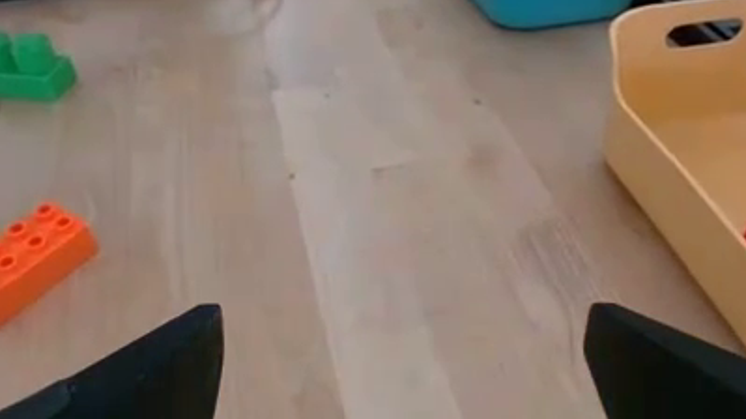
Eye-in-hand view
The green block at (17, 72), relative to the gripper: left side or right side?
(A) right (B) left
-> (B) left
Check whether the orange-red block at (21, 260) sits less than 100 mm away from the jaw tips.
(A) No (B) Yes
-> (A) No
would 760 mm of forward travel leave the gripper short of the green block at (17, 72)
(A) Yes (B) No
-> (B) No
Find the gripper-frame vertical offset from the pointing axis to the green block at (17, 72).
-> 8 mm up
